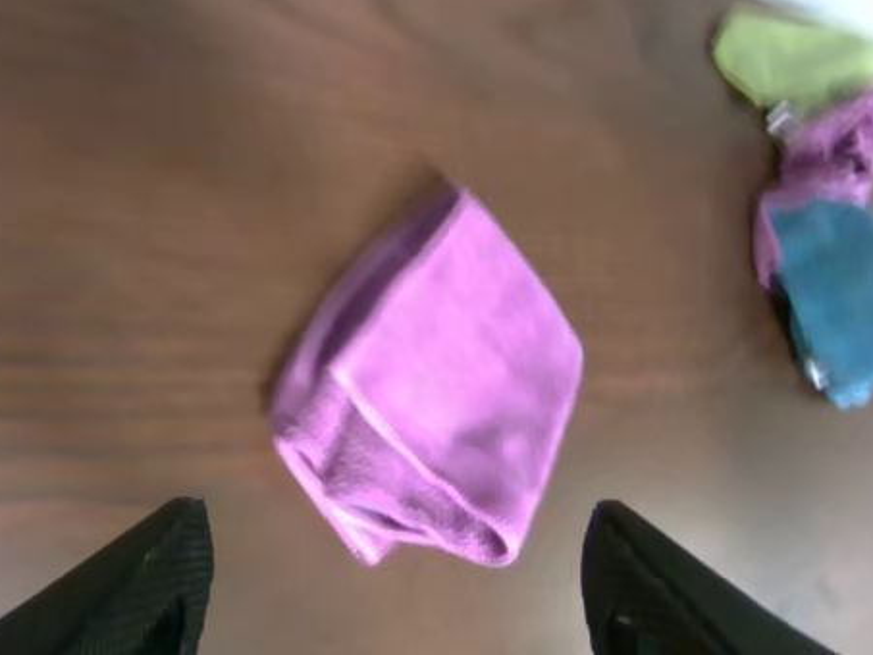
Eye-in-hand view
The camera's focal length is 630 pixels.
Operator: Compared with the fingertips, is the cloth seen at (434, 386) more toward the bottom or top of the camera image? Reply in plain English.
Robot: The cloth seen at (434, 386) is nearer the top of the camera image than the fingertips.
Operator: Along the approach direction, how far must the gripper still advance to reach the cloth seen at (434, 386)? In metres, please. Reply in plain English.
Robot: The forward offset of the cloth seen at (434, 386) from the gripper's fingertips along the gripper's pointing direction is 0.16 m.
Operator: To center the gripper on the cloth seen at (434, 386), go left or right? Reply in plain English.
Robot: The cloth seen at (434, 386) is positioned to the gripper's right.
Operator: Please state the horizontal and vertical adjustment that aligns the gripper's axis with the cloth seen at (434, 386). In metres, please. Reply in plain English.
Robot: The alignment correction needed for the cloth seen at (434, 386) in the gripper's own frame is 0.02 m to the right and 0.08 m down.
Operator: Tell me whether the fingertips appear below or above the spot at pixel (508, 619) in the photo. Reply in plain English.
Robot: The fingertips appear above the spot at pixel (508, 619) in the photo.
